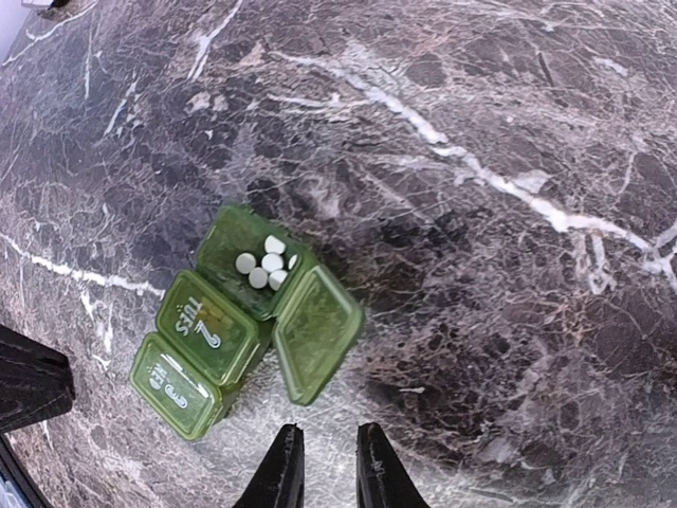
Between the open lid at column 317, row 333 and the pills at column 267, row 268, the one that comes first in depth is the open lid.
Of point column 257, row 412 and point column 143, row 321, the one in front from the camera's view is point column 257, row 412.
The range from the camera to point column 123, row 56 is 7.8 in.
